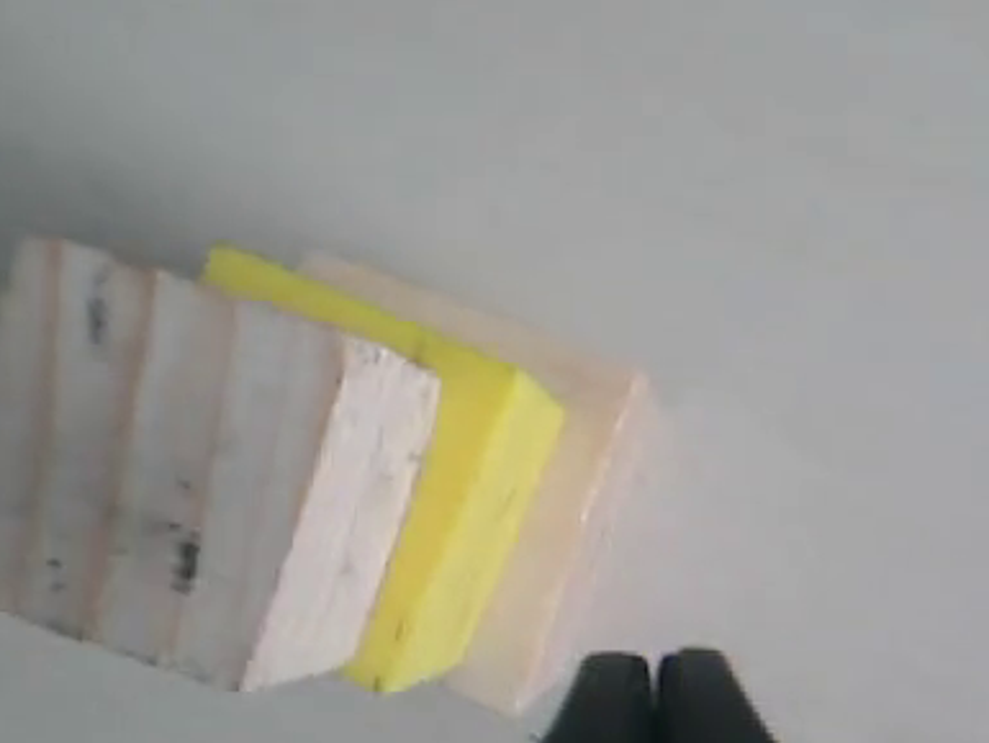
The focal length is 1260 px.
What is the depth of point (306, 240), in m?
0.370
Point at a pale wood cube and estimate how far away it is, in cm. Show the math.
Position in the image: (183, 469)
Edges: (121, 650), (238, 301)
Size in the image = √((238 − 121)² + (650 − 301)²) = 368 px
Real size ≈ 4.8 cm
Distance from the camera = focal length × real size ÷ size in the image = 1260 × 4.8 ÷ 368 = 16.4 cm
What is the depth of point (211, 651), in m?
0.167
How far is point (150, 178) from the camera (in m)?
0.375
